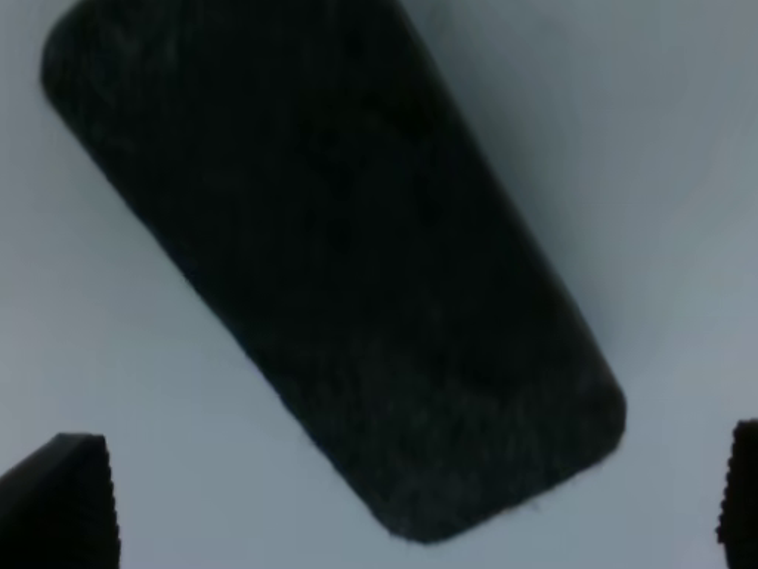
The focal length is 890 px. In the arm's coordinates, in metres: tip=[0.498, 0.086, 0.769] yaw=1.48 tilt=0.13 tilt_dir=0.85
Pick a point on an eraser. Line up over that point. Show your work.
Eraser: at (333, 203)
Spot straight below the gripper: (400, 342)
Error right in the picture ≈ -0.010 m
Error up in the picture ≈ 0.025 m
Picture right, in the arm's axes = (cos(yaw), sin(yaw)) = (cos(1.48), sin(1.48)) = (0.091, 0.996)
Picture up, in the arm's axes = (-sin(yaw), cos(yaw)) = (-0.996, 0.091)
Move = error right * picture right + error up * picture up = -0.010 * (0.091, 0.996) + 0.025 * (-0.996, 0.091) = (-0.026, -0.008) m
Target = tip + move = (0.498, 0.086) + (-0.026, -0.008) = (0.472, 0.078) m
Length of the move = sqrt((-0.026)^2 + (-0.008)^2) = 0.027 m
Lined up already (within 0.02 m)? 0.027 >= 0.02, so no
